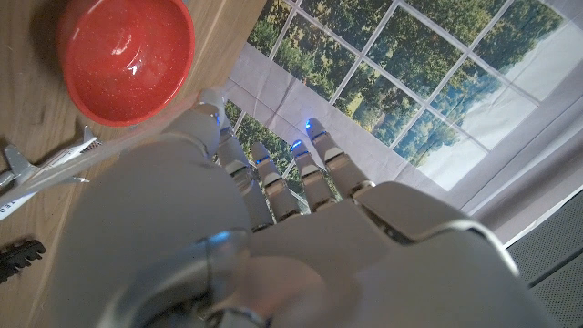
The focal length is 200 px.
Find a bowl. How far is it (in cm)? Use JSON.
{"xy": [123, 55], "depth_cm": 26.4}
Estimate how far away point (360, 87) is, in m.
0.526
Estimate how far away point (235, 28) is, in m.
0.465
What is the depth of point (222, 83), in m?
0.567
